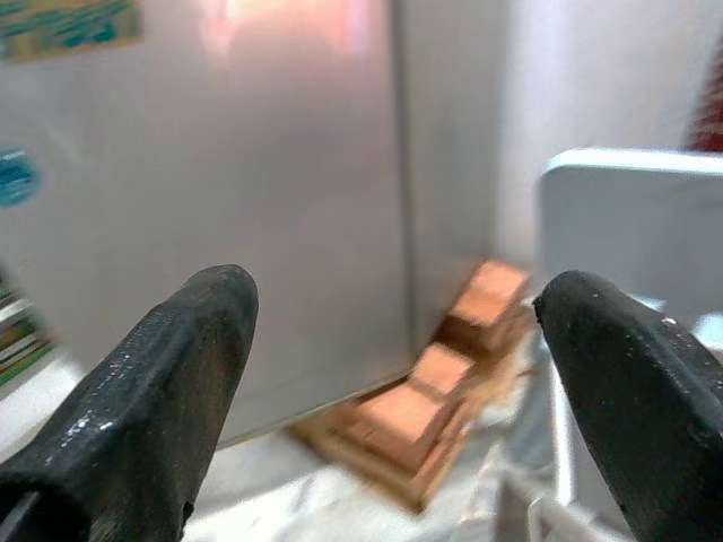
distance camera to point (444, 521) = 31.7 inches
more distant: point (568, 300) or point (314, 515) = point (314, 515)
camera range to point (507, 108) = 34.1 inches
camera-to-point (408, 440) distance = 28.9 inches
